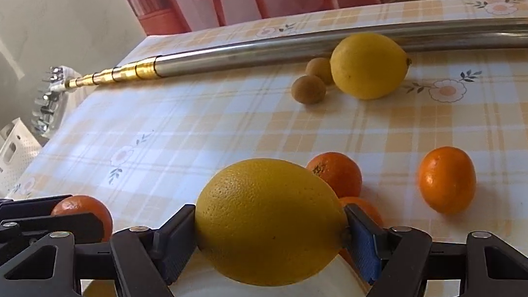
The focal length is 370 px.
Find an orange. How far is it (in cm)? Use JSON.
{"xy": [447, 171], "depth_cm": 18.5}
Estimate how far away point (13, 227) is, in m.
0.132
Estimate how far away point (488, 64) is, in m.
0.278
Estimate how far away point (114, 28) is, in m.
1.262
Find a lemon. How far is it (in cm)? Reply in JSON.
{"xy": [269, 222], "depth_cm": 11.7}
